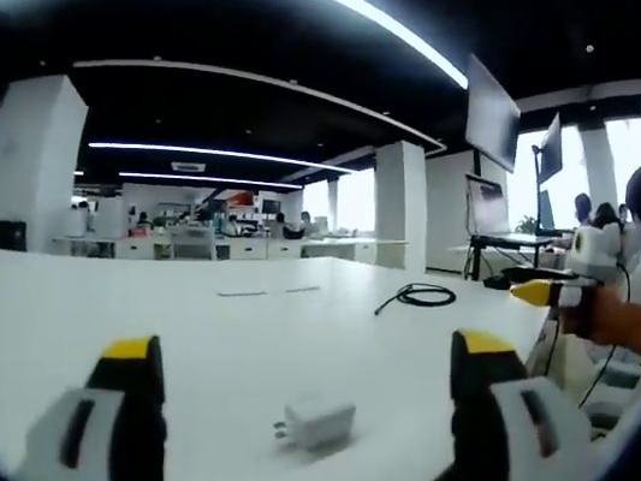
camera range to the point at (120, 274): 64 cm
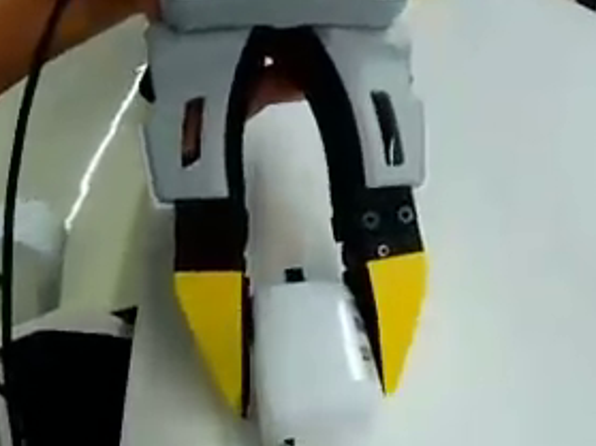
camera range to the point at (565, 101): 40 cm
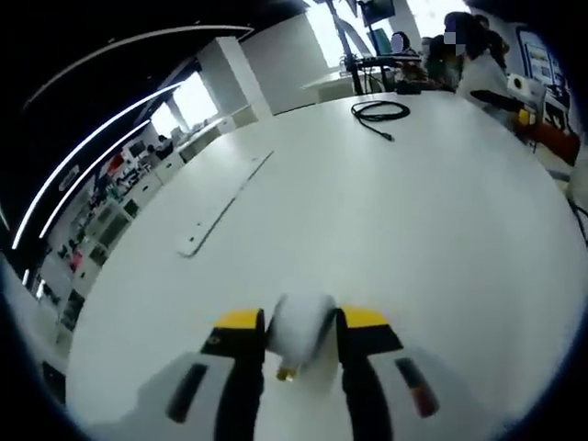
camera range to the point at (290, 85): 413 cm
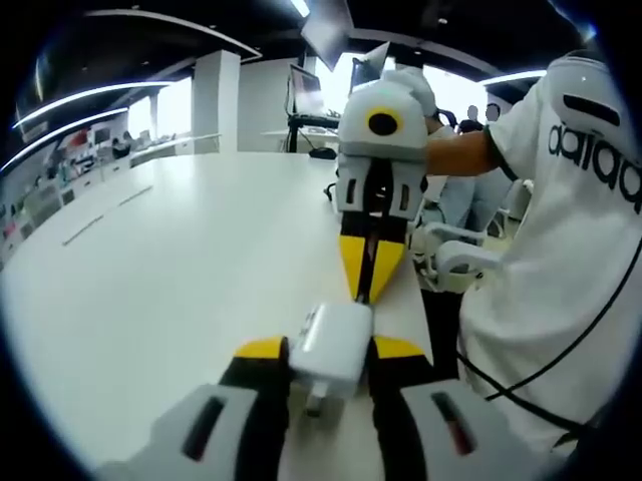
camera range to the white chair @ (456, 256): 38 cm
